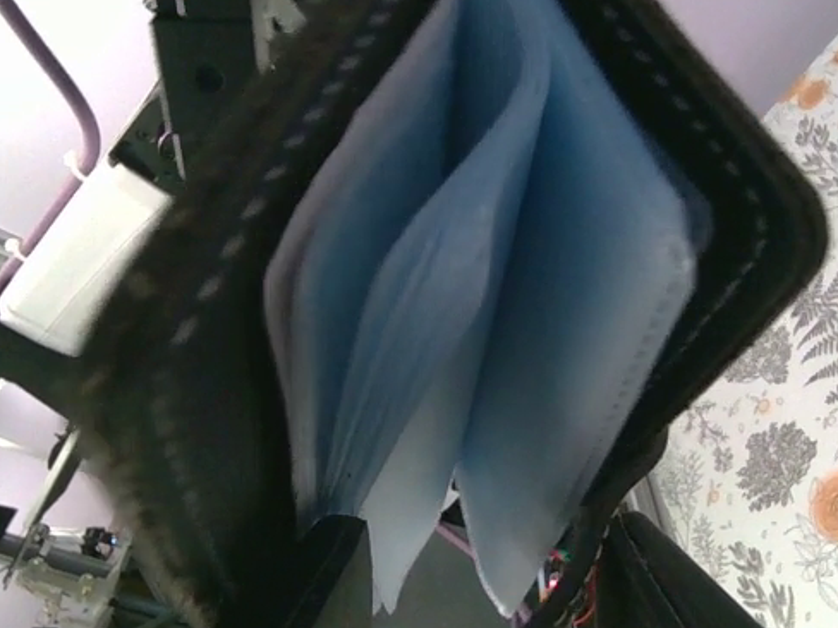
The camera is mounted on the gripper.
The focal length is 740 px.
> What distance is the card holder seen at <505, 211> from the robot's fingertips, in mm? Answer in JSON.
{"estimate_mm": 46}
